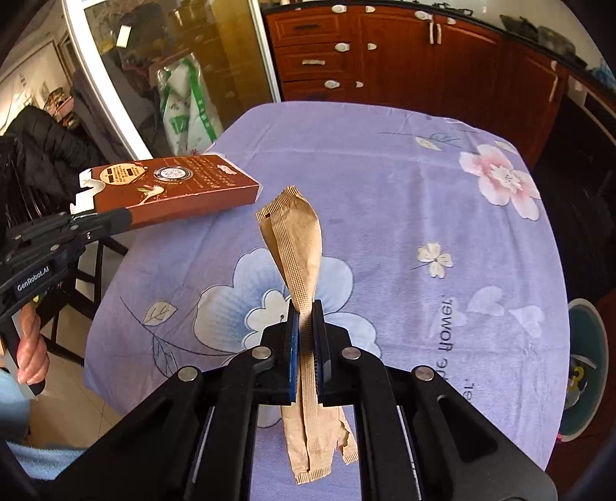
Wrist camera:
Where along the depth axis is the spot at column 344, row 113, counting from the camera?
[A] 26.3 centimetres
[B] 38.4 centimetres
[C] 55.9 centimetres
[B]
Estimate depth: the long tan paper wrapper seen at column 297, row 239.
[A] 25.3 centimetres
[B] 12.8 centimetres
[B]
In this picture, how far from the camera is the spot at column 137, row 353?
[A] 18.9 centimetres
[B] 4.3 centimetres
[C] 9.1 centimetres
[A]
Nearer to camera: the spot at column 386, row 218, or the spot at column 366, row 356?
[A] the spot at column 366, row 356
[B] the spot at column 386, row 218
[A]
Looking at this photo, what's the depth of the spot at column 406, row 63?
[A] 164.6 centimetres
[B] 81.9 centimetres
[B]
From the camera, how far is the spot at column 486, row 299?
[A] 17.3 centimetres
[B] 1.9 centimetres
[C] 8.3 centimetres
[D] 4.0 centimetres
[A]
